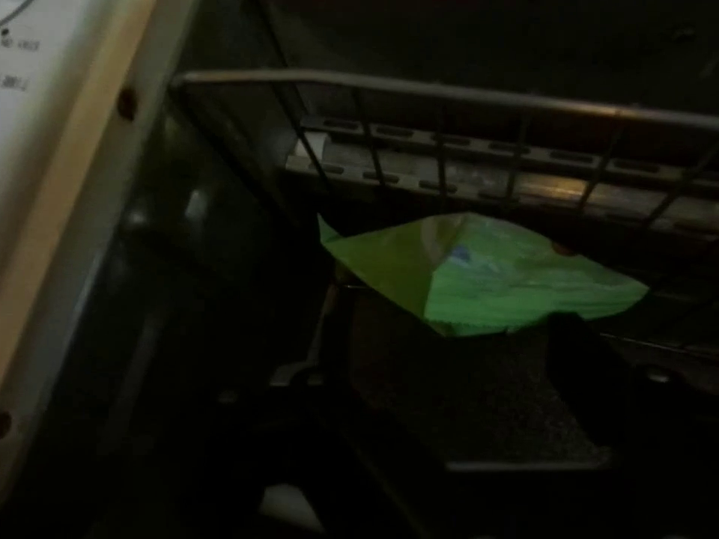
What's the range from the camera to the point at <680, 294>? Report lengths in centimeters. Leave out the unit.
24.5
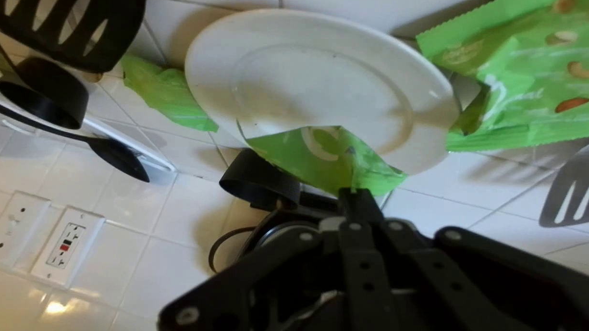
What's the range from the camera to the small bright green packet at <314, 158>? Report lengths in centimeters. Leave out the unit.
17.9
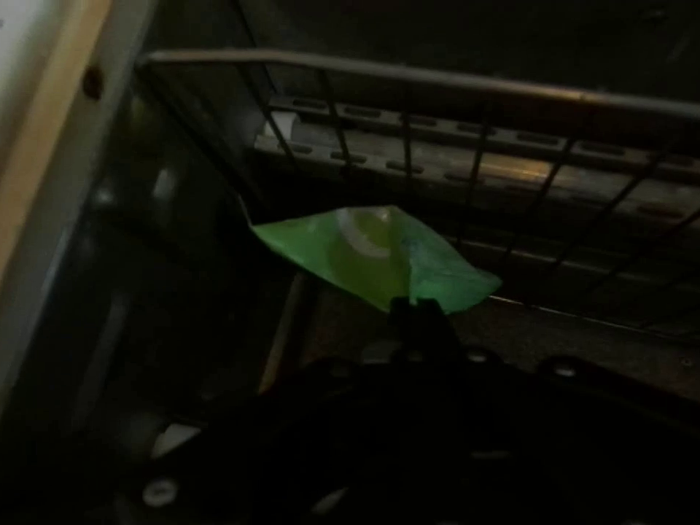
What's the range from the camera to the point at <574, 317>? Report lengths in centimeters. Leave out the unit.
31.2
